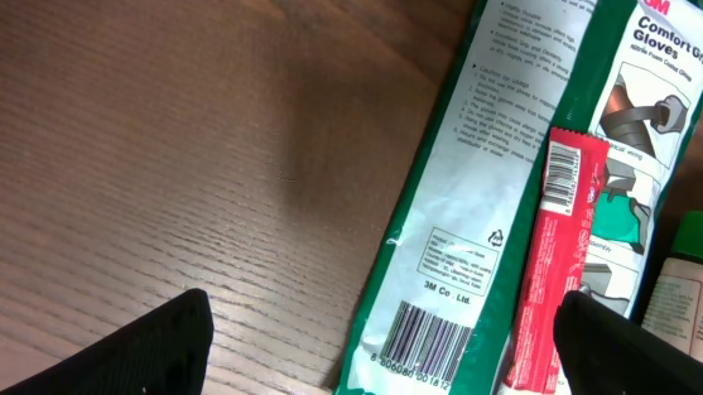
To get my fingers lined up with the white barcode label @ (563, 155), which way and how far do I move sideways?
[1] 3.4 in to the right [2] 3.4 in to the left

[1]

Up or down from the gripper's aim in the wrist cam: how far to the black printed barcode @ (425, 342)?
[1] 3.3 in down [2] 3.3 in up

[1]

What distance along the pointing axis separates the jaws from the white barcode label @ (563, 155)?
[1] 3.0 in [2] 2.1 in [3] 4.2 in [4] 5.9 in

[3]

If I wanted my jaws lined up with the black printed barcode @ (425, 342), how far would I slide sideways?
[1] 0.9 in to the right [2] 0.9 in to the left

[1]

fingertips to the black printed barcode @ (425, 342), forward component along the approach axis only?
[1] 1.3 in [2] 2.6 in [3] 0.7 in [4] 4.9 in

[2]

